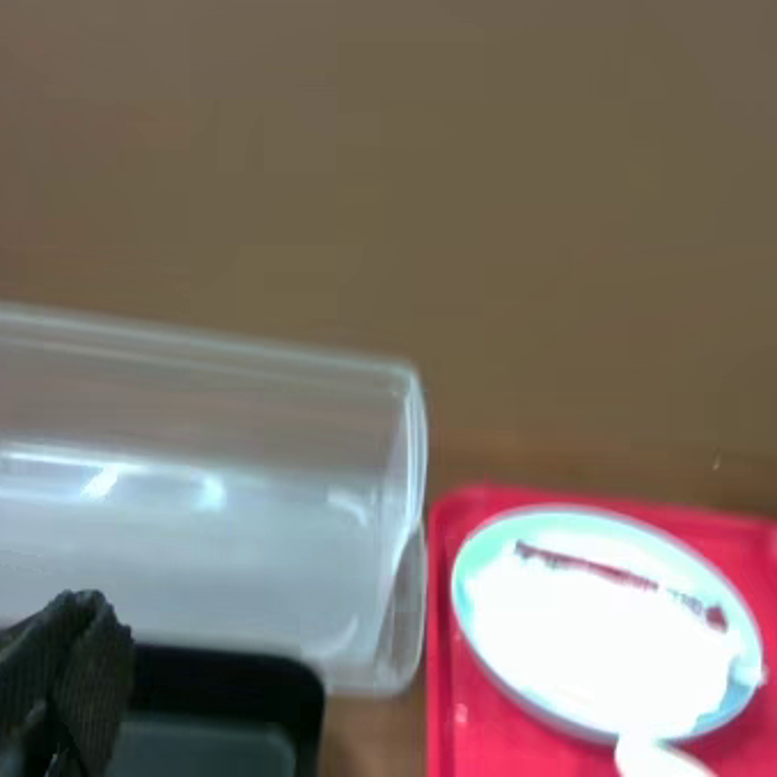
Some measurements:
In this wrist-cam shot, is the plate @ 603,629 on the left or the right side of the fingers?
Right!

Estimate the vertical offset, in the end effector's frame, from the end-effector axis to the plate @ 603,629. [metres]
Move the gripper 0.269 m down.

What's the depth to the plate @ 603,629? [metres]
0.451 m or so.

